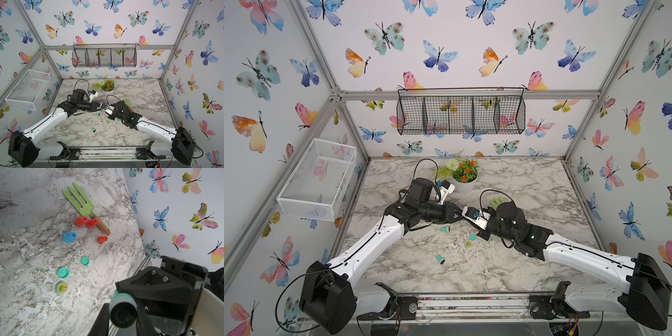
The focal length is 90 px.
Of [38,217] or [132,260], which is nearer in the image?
[38,217]

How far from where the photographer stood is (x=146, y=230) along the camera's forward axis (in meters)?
0.69

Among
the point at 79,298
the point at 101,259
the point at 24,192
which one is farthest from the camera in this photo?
the point at 101,259

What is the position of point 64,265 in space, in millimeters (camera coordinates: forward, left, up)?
(272, 128, -36)

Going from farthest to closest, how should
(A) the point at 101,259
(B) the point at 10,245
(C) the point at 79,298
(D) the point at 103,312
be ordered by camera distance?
(A) the point at 101,259 > (C) the point at 79,298 > (B) the point at 10,245 > (D) the point at 103,312

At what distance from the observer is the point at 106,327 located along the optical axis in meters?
0.07

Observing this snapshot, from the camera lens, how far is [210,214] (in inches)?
17.80

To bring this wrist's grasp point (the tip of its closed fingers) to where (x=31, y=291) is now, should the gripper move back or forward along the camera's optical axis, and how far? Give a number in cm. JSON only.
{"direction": "forward", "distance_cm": 12.4}

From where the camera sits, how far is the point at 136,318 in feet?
0.22

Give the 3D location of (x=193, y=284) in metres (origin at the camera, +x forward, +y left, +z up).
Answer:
(0.091, -0.086, -0.032)

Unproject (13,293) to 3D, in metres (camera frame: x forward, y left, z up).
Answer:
(0.200, 0.189, -0.076)

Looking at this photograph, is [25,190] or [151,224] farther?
[151,224]

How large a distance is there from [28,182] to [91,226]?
0.17m

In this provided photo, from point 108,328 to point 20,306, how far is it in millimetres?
224

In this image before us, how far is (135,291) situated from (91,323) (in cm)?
29.9

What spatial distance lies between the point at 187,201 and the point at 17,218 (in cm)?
70.3

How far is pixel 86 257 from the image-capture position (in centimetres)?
31.8

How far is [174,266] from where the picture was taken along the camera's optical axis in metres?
0.12

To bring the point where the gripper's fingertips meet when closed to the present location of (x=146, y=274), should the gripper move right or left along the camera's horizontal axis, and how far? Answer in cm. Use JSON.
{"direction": "right", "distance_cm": 4.0}

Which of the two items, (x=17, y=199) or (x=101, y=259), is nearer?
(x=17, y=199)

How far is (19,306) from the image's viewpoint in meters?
0.20

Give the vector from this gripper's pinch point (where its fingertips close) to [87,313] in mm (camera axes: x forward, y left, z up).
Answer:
(211, 85, -131)

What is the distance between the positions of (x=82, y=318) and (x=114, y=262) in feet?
0.72

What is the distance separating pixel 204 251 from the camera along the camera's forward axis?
0.52m

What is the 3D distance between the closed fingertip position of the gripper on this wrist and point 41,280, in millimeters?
220

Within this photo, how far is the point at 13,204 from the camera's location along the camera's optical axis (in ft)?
0.70

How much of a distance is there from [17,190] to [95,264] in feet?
0.82
